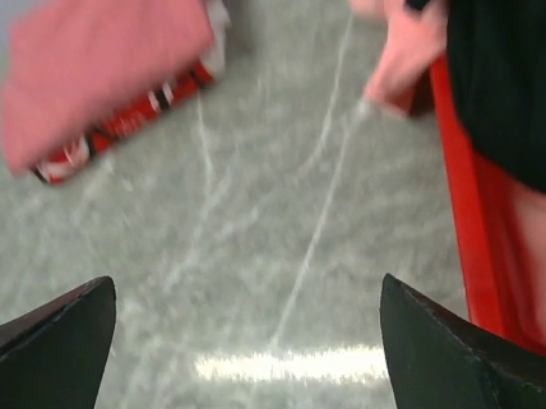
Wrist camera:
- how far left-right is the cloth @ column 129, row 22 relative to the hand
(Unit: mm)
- left: 122 millimetres
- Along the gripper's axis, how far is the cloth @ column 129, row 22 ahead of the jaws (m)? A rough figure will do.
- 0.36 metres
